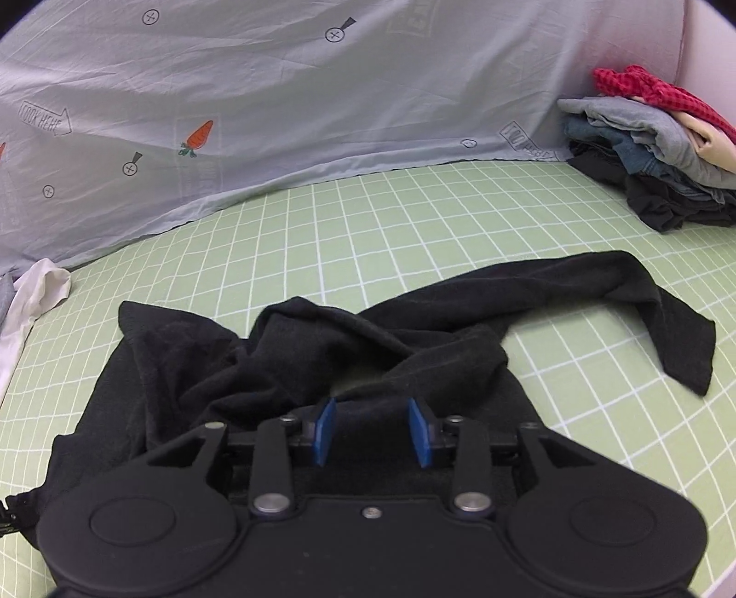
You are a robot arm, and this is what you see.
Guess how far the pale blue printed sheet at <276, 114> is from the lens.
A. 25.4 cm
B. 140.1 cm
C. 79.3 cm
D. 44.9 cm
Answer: D
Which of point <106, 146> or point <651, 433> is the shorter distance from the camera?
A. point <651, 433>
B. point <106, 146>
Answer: A
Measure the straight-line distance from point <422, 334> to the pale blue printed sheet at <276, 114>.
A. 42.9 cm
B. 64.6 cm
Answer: A
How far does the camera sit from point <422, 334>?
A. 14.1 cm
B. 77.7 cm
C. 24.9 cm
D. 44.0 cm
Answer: C
